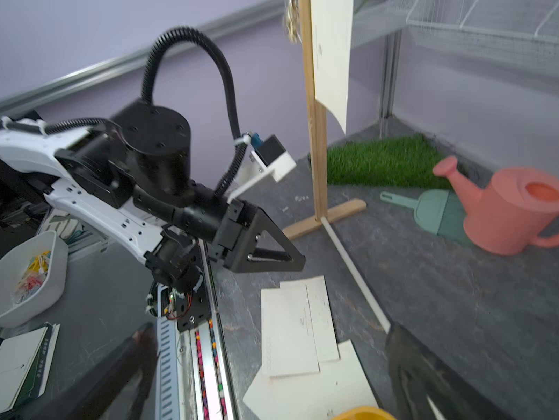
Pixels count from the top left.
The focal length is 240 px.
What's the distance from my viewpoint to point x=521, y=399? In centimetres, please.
33.1 centimetres

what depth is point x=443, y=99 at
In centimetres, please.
65.7 centimetres

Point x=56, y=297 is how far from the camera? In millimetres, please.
577 millimetres

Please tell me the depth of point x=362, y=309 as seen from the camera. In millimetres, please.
440 millimetres

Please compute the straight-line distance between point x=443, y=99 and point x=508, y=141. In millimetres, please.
185 millimetres

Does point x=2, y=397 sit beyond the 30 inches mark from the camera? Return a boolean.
False

